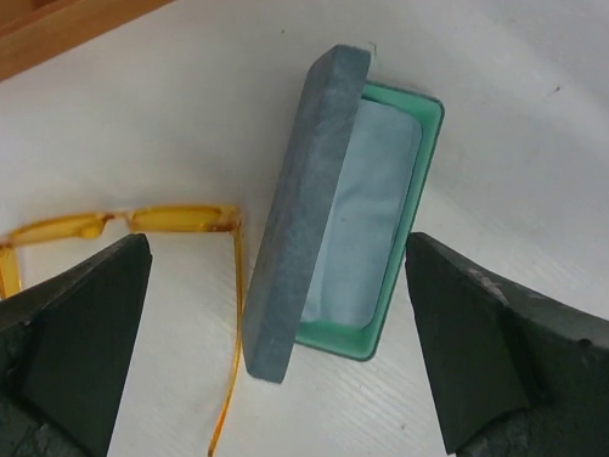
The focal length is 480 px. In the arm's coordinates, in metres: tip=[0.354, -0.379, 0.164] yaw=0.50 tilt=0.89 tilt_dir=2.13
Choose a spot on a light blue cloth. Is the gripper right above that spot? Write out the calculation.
Light blue cloth: at (378, 164)
Going straight down, the gripper lands at: (285, 222)
Offset right in the image ≈ 0.052 m
Offset up in the image ≈ 0.029 m
Image right, in the arm's axes = (cos(yaw), sin(yaw)) = (cos(0.50), sin(0.50)) = (0.878, 0.479)
Image up, in the arm's axes = (-sin(yaw), cos(yaw)) = (-0.479, 0.878)
Move = offset right × image right + offset up × image up = 0.052 × (0.878, 0.479) + 0.029 × (-0.479, 0.878) = (0.032, 0.050) m
New position = tip + move = (0.354, -0.379) + (0.032, 0.050) = (0.386, -0.329) m
Length of the move = √(0.032² + 0.050²) = 0.059 m
Lined up (within 0.02 m)? 0.059 ≥ 0.02, so no
